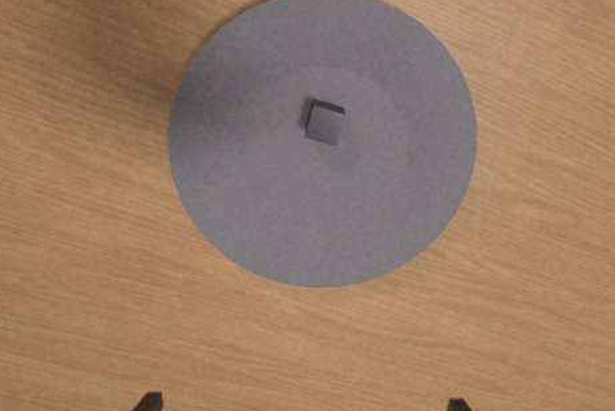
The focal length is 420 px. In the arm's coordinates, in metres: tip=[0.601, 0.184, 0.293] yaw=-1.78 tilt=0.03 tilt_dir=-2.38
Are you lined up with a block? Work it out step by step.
Block: at (324, 123)
Spot straight below the gripper: (305, 137)
Offset right in the image ≈ 0.014 m
Offset up in the image ≈ 0.019 m
Image right, in the arm's axes = (cos(yaw), sin(yaw)) = (cos(-1.78), sin(-1.78)) = (-0.208, -0.978)
Image up, in the arm's axes = (-sin(yaw), cos(yaw)) = (0.978, -0.208)
Move = offset right * image right + offset up * image up = 0.014 * (-0.208, -0.978) + 0.019 * (0.978, -0.208) = (0.016, -0.018) m
New position = tip + move = (0.601, 0.184) + (0.016, -0.018) = (0.617, 0.166) m
Length of the move = sqrt(0.016^2 + (-0.018)^2) = 0.024 m
Lined up (within 0.02 m)? 0.024 >= 0.02, so no
